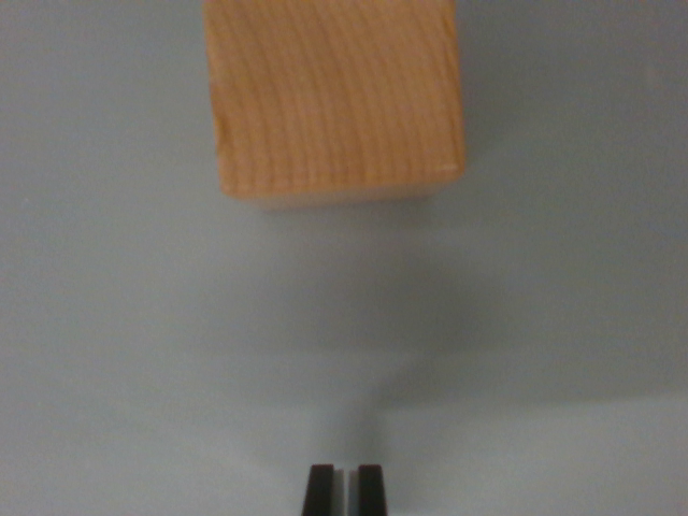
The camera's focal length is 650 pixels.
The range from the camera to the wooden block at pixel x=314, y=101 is five inches.
